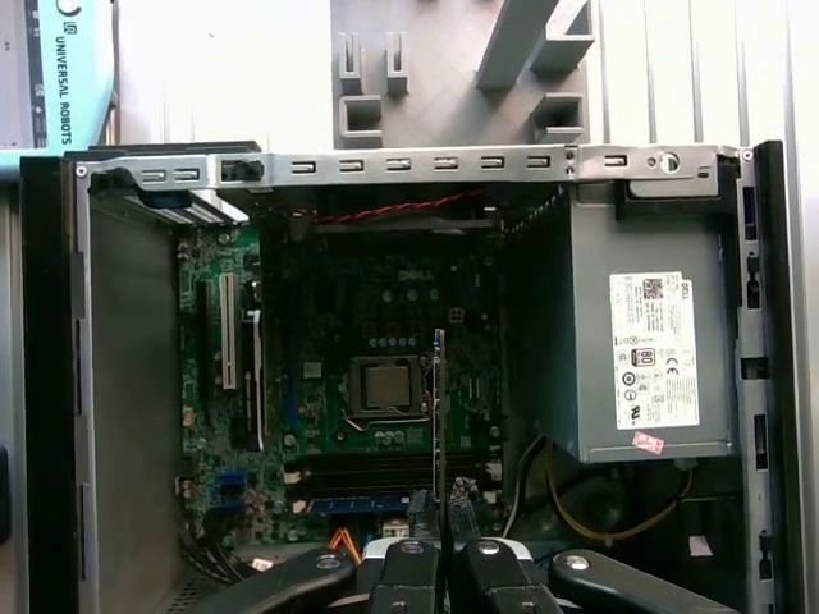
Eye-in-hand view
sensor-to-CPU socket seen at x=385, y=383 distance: 38.3 centimetres
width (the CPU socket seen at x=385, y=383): 5.4 centimetres
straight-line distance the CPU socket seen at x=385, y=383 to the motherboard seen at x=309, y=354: 6.2 centimetres
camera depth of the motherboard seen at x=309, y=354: 38.7 centimetres
